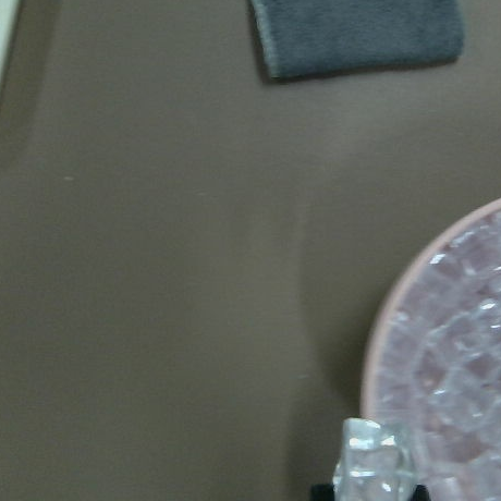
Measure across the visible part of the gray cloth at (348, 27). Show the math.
Real span ≈ 12.3 cm
Edges: (258, 27), (462, 27)
Apparent span = 462 − 258 = 204 px
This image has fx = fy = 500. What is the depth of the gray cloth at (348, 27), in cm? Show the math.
Distance = focal length × real span ÷ apparent span = 500 × 12.3 ÷ 204 = 30.1 cm
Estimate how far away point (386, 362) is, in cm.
23.6
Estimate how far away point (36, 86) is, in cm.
28.7
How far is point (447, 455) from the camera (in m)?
0.261
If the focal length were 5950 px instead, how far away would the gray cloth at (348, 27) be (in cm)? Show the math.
Distance = focal length × real span ÷ apparent span = 5950 × 12.3 ÷ 204 = 358.8 cm
